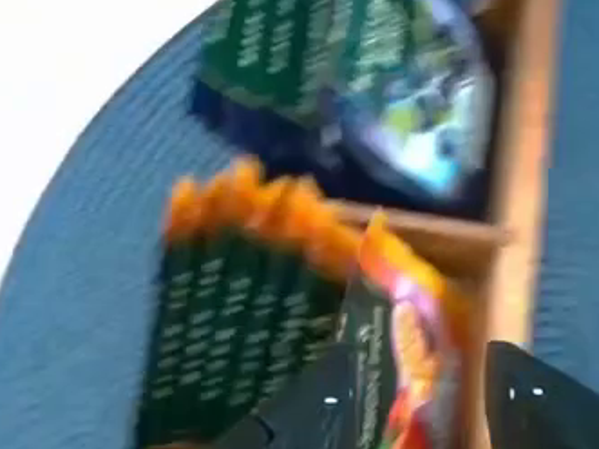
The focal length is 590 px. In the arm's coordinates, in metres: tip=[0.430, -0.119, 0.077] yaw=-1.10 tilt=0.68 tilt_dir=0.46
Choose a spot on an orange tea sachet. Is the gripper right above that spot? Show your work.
Orange tea sachet: at (404, 381)
Where the gripper would land: (397, 383)
Error right in the picture: about 0.002 m
Error up in the picture: about 0.001 m
Picture right, in the arm's axes = (cos(yaw), sin(yaw)) = (cos(-1.10), sin(-1.10)) = (0.454, -0.891)
Picture up, in the arm's axes = (-sin(yaw), cos(yaw)) = (0.891, 0.454)
Move = error right * picture right + error up * picture up = 0.002 * (0.454, -0.891) + 0.001 * (0.891, 0.454) = (0.002, -0.001) m
Goal = tip + move = (0.430, -0.119) + (0.002, -0.001) = (0.432, -0.120) m
Distance to move = sqrt(0.002^2 + (-0.001)^2) = 0.002 m
Lined up (within 0.02 m)? 0.002 < 0.02, so yes
